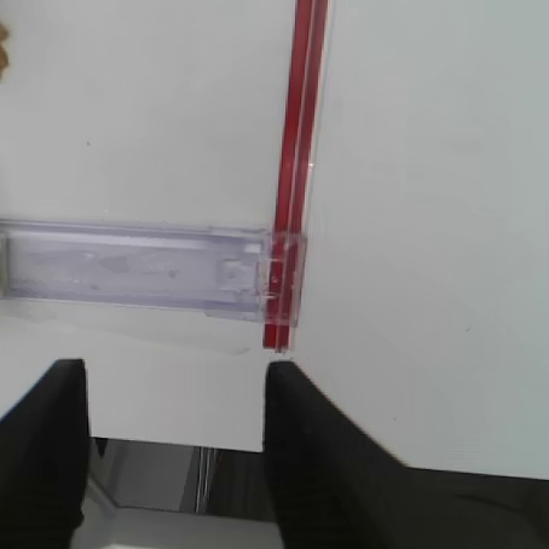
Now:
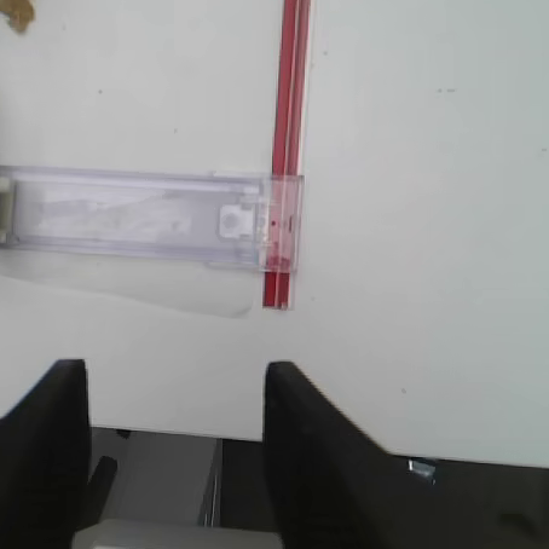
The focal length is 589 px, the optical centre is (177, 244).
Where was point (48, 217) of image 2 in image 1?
[43, 264]
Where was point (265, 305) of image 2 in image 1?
[265, 346]
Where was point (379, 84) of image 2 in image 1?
[394, 140]
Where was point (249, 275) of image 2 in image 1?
[250, 320]
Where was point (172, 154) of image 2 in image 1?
[168, 208]
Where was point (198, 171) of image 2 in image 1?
[196, 225]
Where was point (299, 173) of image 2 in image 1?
[302, 229]
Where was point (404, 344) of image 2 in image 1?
[398, 382]
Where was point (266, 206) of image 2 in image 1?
[268, 262]
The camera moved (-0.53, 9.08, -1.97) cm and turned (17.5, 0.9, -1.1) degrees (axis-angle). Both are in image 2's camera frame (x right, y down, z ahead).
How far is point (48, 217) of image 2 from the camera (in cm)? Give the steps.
Same point in image 1: (43, 264)
Lens distortion: small
Corrected for the turn = (43, 264) rotated by (-17.5, -0.9, 1.1) degrees = (23, 449)
Parallax in y = 449 - 217 = 232 px
Pixels from centre = 449 - 244 = 205 px
Depth = (focal length * move down - pixels from centre * move ahead) / parallax = (589 * 9.08 - 205 * (-1.97)) / 232 = (5348.12 - (-403.85)) / 232 = 5751.97 / 232 = 24.8 cm
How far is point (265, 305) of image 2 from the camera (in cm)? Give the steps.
Same point in image 1: (265, 346)
Lens distortion: small
Corrected for the turn = (265, 346) rotated by (-17.5, -0.9, 1.1) degrees = (261, 550)
Parallax in y = 550 - 305 = 245 px
Pixels from centre = 550 - 244 = 306 px
Depth = (focal length * move down - pixels from centre * move ahead) / parallax = (589 * 9.08 - 306 * (-1.97)) / 245 = (5348.12 - (-602.82)) / 245 = 5950.94 / 245 = 24.3 cm
